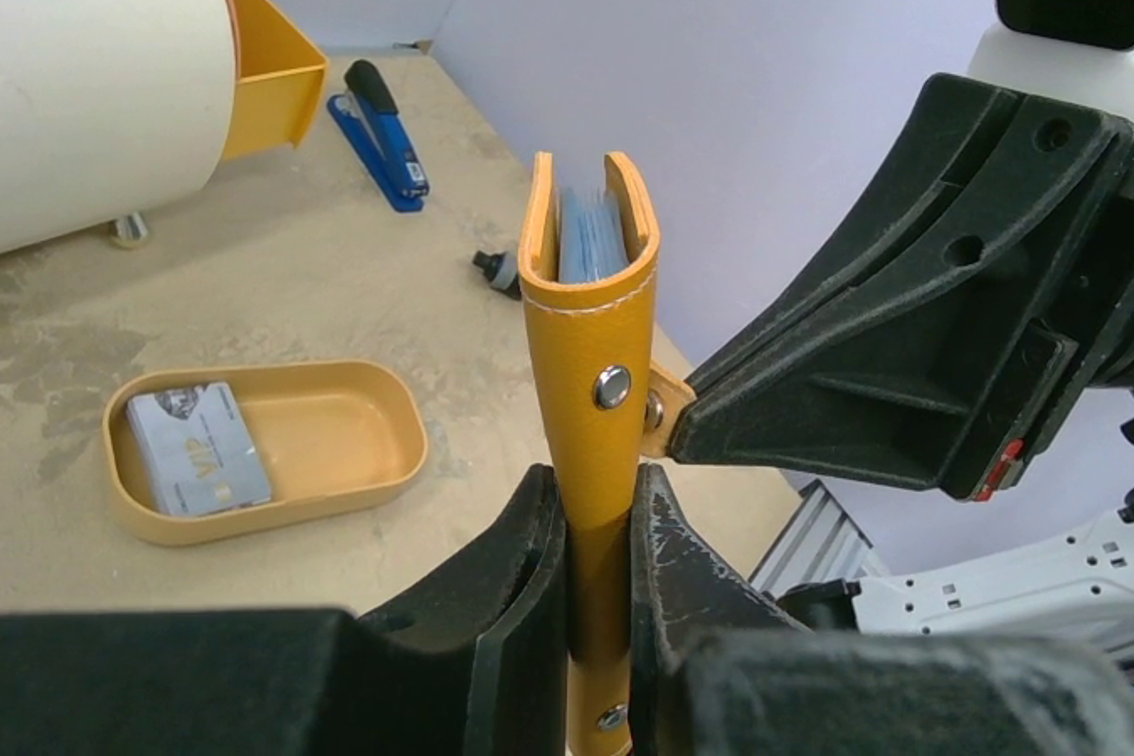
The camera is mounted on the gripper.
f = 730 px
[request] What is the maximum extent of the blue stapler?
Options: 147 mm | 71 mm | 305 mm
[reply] 147 mm
